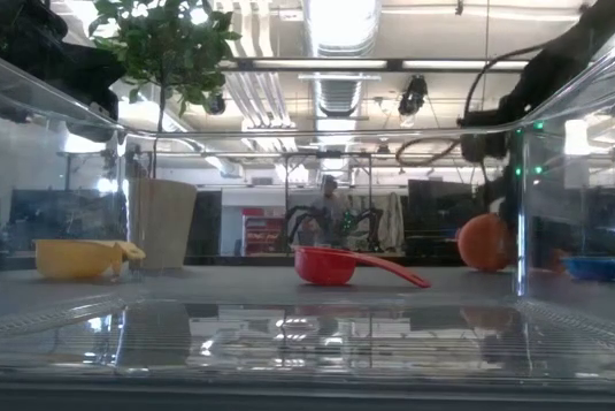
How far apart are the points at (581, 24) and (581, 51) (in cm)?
3.9
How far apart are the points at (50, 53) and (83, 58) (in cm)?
3.2
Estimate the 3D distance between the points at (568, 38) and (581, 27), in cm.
2.0
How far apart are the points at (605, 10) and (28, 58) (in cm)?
62.6
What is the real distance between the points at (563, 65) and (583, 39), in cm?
4.1
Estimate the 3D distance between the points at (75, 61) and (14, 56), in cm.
4.3
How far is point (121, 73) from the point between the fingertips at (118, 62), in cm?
0.9
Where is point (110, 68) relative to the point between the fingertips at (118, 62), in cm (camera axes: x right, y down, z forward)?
-1.1, 0.3, 0.5
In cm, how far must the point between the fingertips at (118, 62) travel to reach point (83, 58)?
2.8
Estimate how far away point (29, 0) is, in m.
0.358
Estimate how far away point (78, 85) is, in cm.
36.3
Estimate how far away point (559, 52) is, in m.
0.475
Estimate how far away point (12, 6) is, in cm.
35.6
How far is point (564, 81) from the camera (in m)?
0.469
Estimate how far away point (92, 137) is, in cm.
42.5
